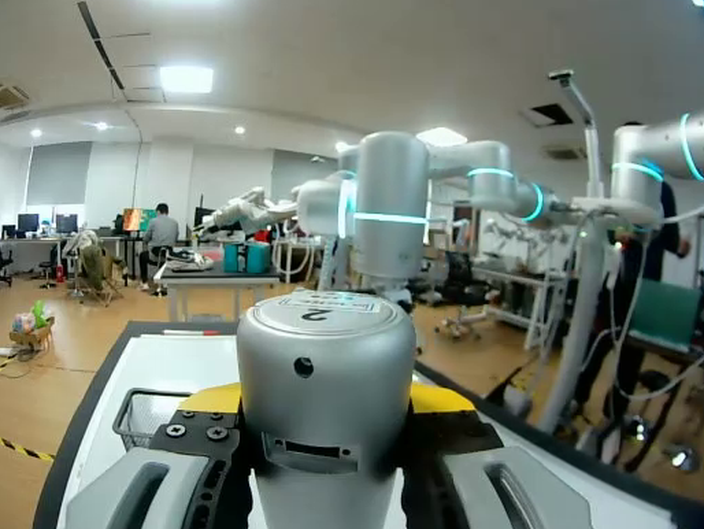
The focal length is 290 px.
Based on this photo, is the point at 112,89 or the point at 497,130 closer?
the point at 112,89

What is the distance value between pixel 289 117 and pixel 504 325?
4118 millimetres

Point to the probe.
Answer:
(325,389)

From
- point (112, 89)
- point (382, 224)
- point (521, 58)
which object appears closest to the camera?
point (382, 224)

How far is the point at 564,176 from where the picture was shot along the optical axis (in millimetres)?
3535

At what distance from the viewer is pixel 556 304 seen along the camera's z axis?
2.733 m

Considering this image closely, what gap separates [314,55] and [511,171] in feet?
7.874

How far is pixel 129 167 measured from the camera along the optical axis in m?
3.641

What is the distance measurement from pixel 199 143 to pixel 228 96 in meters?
1.572

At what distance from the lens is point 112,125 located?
2.877m

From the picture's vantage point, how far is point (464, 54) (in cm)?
186.6

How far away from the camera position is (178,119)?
327.2cm

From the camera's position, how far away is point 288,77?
8.553ft

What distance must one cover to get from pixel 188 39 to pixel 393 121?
290.8cm

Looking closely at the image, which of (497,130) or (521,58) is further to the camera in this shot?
(497,130)

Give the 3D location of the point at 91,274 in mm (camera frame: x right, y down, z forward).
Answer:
(-3079, 135, 2405)

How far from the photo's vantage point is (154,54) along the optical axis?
5.527ft

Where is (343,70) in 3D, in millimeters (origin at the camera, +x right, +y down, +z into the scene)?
(-57, -1962, 2468)
